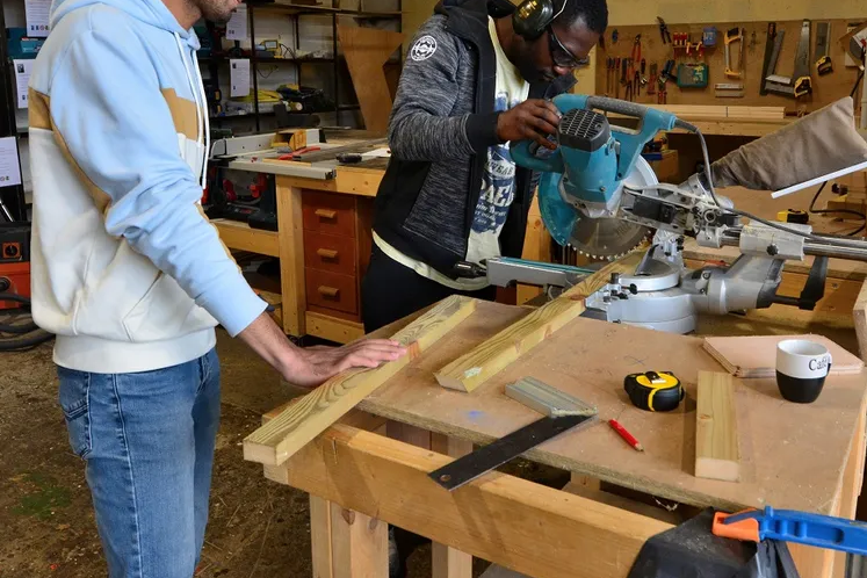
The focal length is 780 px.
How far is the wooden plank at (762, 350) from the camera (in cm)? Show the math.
Opposite edges: (715, 359), (856, 356)
Physical span ≈ 19.5 cm
Apparent span = √((856 − 715)² + (359 − 356)²) = 141 px
Depth = focal length × physical span ÷ apparent span = 780 × 19.5 ÷ 141 = 107.9 cm
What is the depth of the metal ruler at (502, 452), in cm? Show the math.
Opposite edges: (438, 485), (581, 414)
Physical span ≈ 17.6 cm
Apparent span = √((581 − 438)² + (485 − 414)²) = 160 px
Depth = focal length × physical span ÷ apparent span = 780 × 17.6 ÷ 160 = 85.8 cm
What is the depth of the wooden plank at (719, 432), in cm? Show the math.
Opposite edges: (717, 372), (717, 479)
Physical span ≈ 11.8 cm
Apparent span = 479 − 372 = 107 px
Depth = focal length × physical span ÷ apparent span = 780 × 11.8 ÷ 107 = 86.0 cm
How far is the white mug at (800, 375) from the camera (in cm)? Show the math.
Opposite edges: (803, 338), (803, 403)
Physical span ≈ 7.9 cm
Apparent span = 403 − 338 = 65 px
Depth = focal length × physical span ÷ apparent span = 780 × 7.9 ÷ 65 = 94.8 cm
